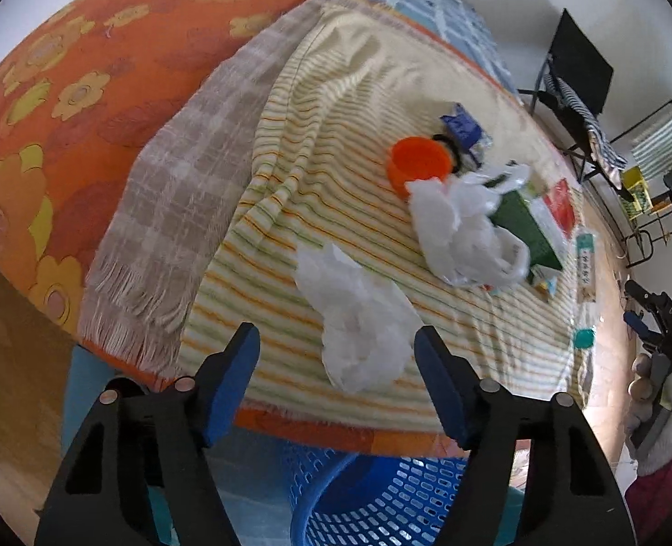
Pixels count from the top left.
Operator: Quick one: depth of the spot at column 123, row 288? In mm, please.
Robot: roughly 129 mm
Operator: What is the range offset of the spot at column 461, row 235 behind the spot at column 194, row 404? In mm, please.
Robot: roughly 93 mm
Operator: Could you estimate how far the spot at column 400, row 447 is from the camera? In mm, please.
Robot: roughly 167 mm
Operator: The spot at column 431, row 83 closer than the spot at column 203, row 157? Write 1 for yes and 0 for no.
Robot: 0
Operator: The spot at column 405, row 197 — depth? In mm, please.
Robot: roughly 201 mm
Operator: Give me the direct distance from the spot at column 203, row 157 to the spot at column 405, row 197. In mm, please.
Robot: roughly 147 mm
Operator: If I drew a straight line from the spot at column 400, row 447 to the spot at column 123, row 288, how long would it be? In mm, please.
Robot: roughly 206 mm
